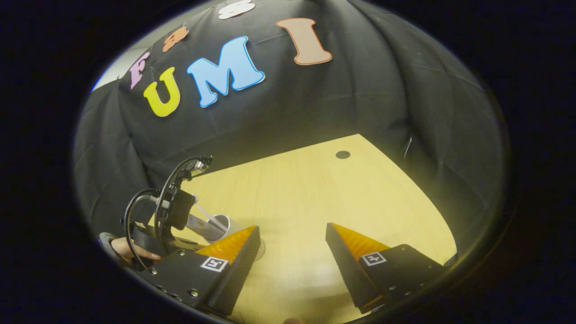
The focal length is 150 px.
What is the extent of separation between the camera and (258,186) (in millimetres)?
518

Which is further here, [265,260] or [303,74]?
[303,74]

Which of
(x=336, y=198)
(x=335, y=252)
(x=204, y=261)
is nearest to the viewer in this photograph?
(x=204, y=261)

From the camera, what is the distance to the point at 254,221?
382 millimetres

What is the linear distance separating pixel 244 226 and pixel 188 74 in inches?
31.66

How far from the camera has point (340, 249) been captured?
10.1cm

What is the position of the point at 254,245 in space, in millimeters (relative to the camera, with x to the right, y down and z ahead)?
(-32, 87, 118)

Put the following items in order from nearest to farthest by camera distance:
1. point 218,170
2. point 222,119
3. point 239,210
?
1. point 239,210
2. point 222,119
3. point 218,170

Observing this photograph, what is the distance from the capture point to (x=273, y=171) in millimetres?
573

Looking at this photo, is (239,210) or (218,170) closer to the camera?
(239,210)

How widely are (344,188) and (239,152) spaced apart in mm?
536

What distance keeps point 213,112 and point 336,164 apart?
1.977 feet

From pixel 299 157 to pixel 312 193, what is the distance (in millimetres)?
235

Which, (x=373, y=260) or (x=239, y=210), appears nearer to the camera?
(x=373, y=260)

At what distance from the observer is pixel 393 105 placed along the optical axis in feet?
1.49

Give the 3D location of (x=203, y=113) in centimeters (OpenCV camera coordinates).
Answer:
(-41.7, -29.6, 58.4)

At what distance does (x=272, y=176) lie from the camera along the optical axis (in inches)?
21.53

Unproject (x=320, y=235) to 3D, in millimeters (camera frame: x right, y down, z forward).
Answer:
(74, 179, 291)

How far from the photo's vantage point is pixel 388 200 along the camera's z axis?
297mm

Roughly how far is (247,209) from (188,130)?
0.60 m

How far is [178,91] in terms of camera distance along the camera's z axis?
19.50 inches

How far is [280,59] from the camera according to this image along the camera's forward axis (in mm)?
410

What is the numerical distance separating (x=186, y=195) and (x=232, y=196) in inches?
12.99
